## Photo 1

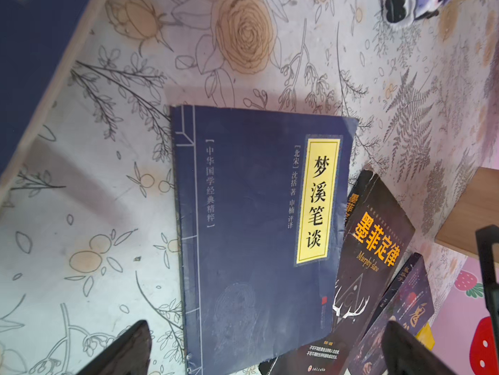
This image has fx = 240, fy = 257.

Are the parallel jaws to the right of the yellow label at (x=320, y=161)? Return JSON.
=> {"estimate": false}
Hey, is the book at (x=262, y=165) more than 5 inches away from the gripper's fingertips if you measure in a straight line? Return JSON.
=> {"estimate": false}
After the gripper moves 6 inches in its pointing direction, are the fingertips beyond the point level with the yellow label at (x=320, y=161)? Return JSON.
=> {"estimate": true}
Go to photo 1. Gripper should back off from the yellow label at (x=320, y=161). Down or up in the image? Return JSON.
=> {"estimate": "down"}
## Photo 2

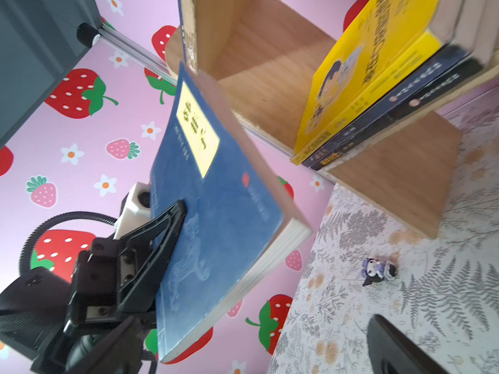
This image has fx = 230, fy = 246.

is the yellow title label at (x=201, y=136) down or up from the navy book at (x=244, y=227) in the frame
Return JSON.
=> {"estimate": "up"}
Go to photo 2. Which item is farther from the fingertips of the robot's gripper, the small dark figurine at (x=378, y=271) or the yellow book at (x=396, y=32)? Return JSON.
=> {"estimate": "small dark figurine"}
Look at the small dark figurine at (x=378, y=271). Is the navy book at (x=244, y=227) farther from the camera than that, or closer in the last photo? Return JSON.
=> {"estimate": "closer"}
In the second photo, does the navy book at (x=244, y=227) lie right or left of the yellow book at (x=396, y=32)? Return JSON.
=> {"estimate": "left"}
